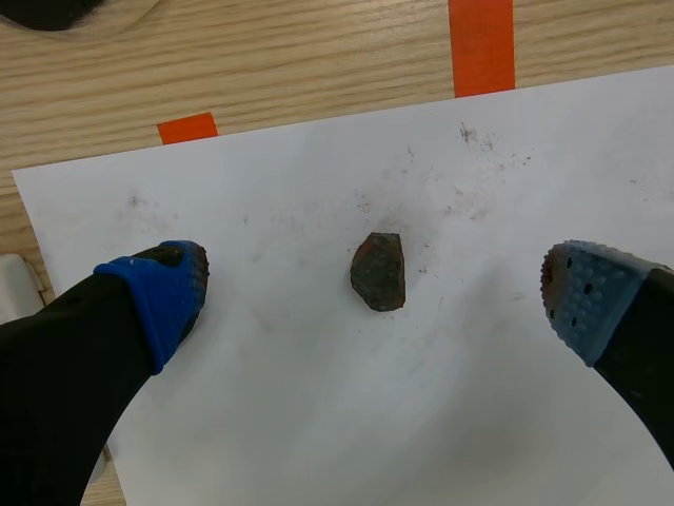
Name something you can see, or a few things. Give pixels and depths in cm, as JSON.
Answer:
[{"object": "rock", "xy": [378, 270], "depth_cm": 13.9}]

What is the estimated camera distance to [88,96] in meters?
0.142

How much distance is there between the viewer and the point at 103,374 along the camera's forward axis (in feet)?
0.252

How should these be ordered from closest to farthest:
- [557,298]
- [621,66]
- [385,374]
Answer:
[557,298] < [621,66] < [385,374]

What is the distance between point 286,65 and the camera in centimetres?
13.7

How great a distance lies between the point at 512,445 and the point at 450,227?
102 millimetres

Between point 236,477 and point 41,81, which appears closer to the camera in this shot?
point 41,81

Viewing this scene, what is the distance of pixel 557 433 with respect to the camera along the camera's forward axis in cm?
17.5

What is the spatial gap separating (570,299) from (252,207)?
106 millimetres

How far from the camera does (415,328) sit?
163mm

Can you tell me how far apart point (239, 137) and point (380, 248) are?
2.46 inches

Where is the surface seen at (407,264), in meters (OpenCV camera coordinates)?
(0.025, 0.001, 0.156)

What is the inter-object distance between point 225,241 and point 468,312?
3.80 inches

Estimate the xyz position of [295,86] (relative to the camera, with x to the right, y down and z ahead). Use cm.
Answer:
(-1.5, -5.8, 13.9)

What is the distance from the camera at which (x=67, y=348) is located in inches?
2.68

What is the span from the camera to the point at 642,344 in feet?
0.257

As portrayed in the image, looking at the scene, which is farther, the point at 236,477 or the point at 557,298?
the point at 236,477

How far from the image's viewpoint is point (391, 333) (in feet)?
0.538
